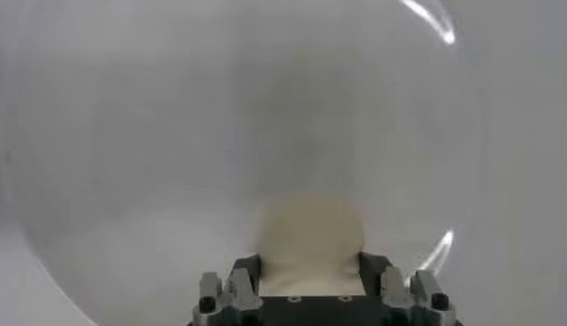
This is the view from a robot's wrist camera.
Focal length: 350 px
1. How much distance lies between the plate at (165, 141) and the surface at (136, 100), point to point? Tell me briefly.
About 1.2 in apart.
2. Distance of the plate at (165, 141) from camera < 6 in?
no
3. Estimate how far from the lens the surface at (490, 124) is. Tell me briefly.
Around 11.9 in.
